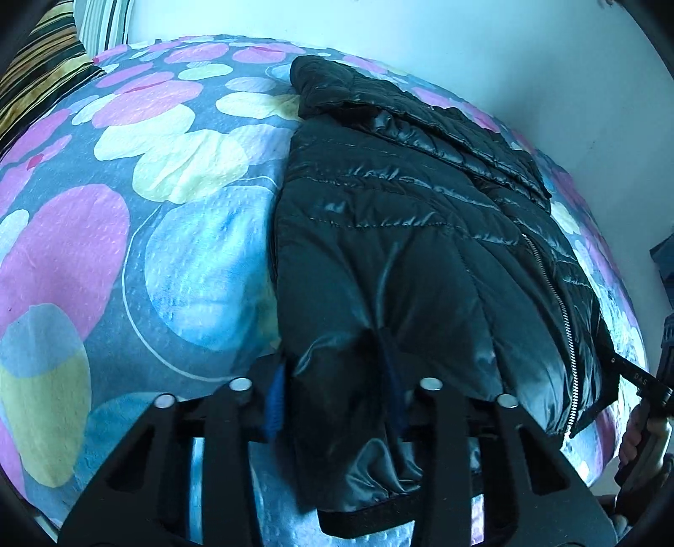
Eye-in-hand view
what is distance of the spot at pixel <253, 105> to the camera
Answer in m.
I'd say 0.259 m.
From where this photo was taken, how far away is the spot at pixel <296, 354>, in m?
Approximately 0.107 m.
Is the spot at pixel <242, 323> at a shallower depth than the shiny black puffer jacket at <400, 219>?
Yes.
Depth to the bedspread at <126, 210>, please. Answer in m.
0.136 m from the camera.
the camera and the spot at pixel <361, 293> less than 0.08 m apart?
No.
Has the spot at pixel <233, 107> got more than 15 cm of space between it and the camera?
Yes.
